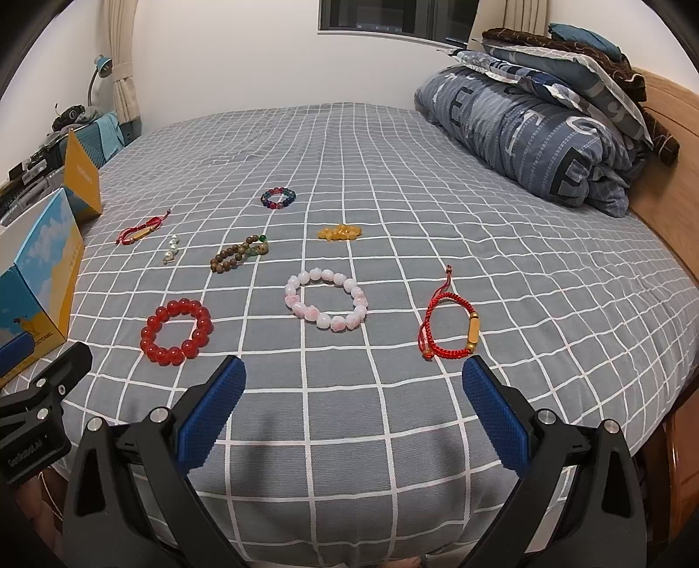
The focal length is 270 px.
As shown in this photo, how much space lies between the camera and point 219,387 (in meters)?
0.08

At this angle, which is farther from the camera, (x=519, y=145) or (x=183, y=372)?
(x=519, y=145)

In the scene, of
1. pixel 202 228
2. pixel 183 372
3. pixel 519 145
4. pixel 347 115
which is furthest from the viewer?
pixel 347 115

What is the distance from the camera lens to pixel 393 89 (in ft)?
3.24

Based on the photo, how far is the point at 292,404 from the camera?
0.16 meters

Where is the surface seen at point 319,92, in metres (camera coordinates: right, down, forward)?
(-0.169, -0.859, 0.977)

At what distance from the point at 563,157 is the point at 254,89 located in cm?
120.6

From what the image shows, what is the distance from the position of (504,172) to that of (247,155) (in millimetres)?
704

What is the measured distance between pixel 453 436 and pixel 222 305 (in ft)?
0.70

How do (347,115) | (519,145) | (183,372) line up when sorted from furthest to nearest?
(347,115), (519,145), (183,372)

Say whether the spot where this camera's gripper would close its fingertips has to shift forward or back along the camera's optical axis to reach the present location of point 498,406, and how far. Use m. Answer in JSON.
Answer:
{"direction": "back", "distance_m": 0.053}

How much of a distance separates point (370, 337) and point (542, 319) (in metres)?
0.18

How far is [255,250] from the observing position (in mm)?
277

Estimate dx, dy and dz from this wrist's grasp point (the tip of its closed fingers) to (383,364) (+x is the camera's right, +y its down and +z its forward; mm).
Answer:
(18, 21, 59)

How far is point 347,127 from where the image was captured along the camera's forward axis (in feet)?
2.75

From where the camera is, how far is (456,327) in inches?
8.64

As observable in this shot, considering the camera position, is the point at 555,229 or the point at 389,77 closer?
the point at 555,229

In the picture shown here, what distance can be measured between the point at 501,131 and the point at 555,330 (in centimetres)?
58.3

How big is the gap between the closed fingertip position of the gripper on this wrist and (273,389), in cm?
7.5

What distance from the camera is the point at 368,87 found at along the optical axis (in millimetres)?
978

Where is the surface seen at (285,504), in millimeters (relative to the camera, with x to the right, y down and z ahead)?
(-40, 124, 110)

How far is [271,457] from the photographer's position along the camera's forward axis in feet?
0.43

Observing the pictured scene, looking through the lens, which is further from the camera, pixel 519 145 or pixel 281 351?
pixel 519 145

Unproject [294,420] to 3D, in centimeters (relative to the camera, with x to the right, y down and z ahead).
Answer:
(-3.9, 8.4, 14.9)

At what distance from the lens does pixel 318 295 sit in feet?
0.79

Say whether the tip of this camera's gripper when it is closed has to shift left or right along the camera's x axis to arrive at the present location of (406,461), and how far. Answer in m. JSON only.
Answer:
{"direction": "right", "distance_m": 0.028}

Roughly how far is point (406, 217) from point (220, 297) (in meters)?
0.26
